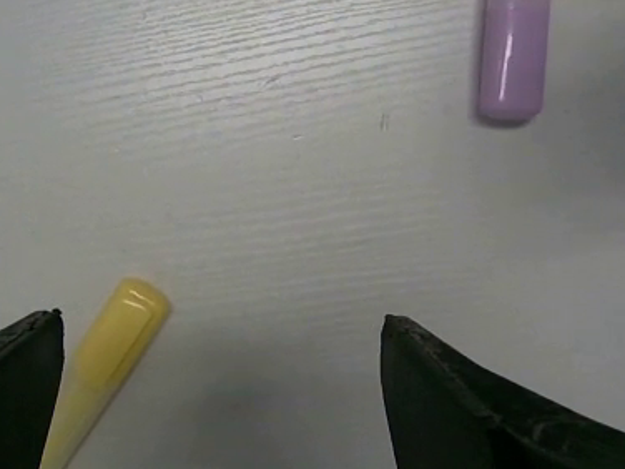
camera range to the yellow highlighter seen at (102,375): 25.8cm
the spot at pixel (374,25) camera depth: 27.1cm
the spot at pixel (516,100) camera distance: 26.3cm
